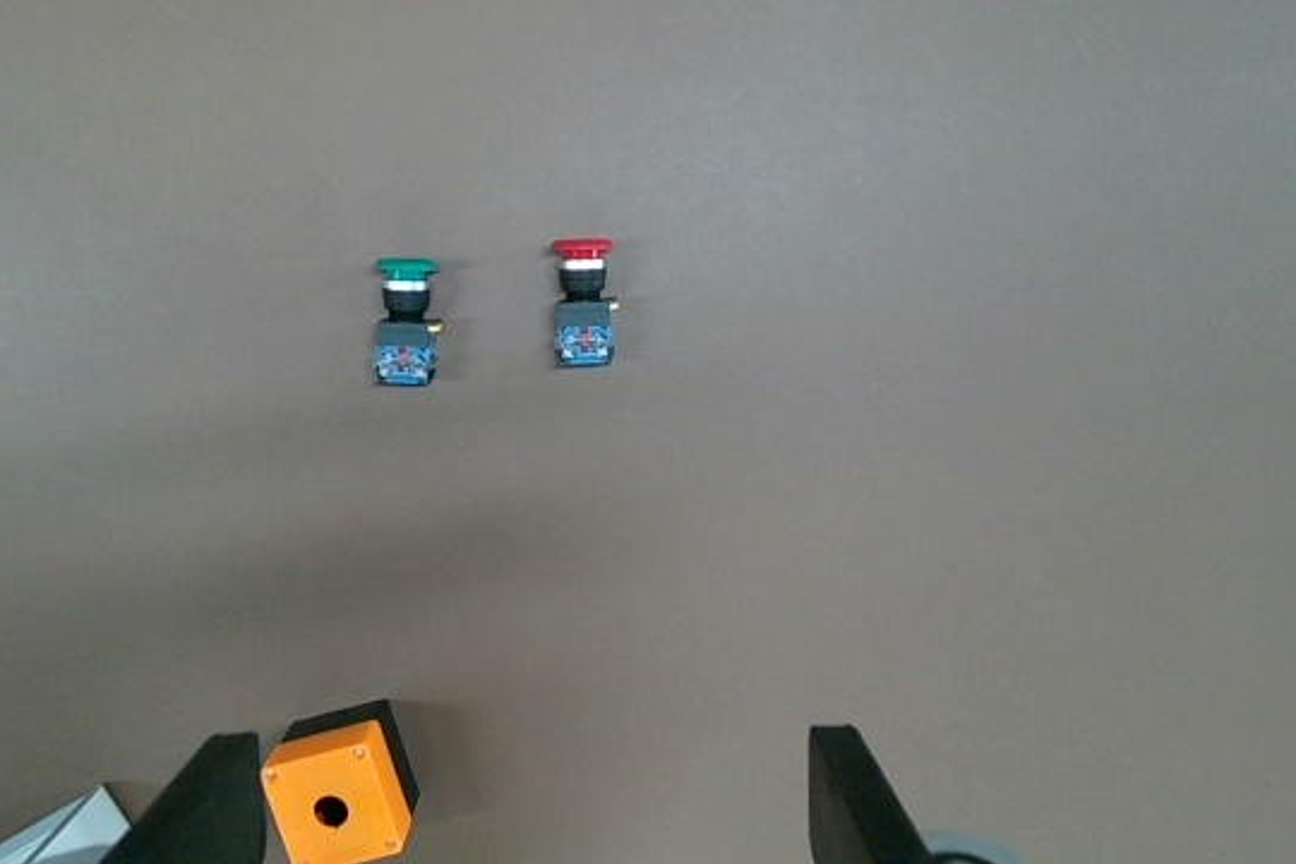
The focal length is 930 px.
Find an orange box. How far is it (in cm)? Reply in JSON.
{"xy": [339, 786], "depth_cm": 58.3}
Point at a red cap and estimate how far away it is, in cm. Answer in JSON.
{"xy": [574, 248], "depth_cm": 56.7}
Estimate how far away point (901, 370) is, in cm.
60.6
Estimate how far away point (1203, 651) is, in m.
0.635
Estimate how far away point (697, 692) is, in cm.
64.0
